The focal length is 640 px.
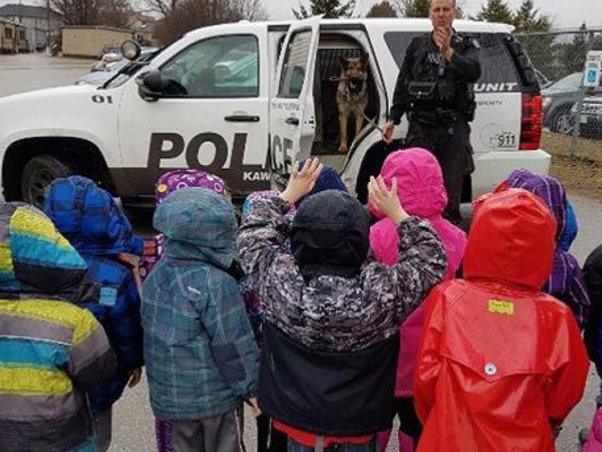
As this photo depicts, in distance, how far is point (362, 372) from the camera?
2.08 metres

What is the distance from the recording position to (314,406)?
82.3 inches

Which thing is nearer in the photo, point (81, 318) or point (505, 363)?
point (505, 363)

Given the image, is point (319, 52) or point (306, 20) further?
point (319, 52)

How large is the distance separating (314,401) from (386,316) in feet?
1.19

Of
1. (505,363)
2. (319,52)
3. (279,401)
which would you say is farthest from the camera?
(319,52)

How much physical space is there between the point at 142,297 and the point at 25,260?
0.47m

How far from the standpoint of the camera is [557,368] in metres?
1.82

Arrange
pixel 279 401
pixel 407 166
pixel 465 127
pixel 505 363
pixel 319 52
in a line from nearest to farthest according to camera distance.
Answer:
pixel 505 363
pixel 279 401
pixel 407 166
pixel 465 127
pixel 319 52

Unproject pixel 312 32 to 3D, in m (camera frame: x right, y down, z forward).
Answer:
(0.10, -1.60, 5.19)

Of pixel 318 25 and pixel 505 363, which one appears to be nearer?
pixel 505 363

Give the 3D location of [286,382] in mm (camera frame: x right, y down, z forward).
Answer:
(-45, 513, 2143)

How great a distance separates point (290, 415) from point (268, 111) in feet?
13.8

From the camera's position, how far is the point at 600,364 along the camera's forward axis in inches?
111

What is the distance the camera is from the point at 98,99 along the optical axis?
612cm

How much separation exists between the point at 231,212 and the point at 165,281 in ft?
1.14

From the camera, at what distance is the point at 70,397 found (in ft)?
7.31

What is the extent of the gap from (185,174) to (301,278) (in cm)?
131

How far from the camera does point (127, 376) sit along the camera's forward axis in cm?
280

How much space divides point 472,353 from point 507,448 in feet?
0.90

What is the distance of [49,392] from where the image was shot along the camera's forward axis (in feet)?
7.10

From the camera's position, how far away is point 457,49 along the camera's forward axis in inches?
196

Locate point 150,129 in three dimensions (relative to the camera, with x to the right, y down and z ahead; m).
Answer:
(-1.41, -0.91, 6.07)
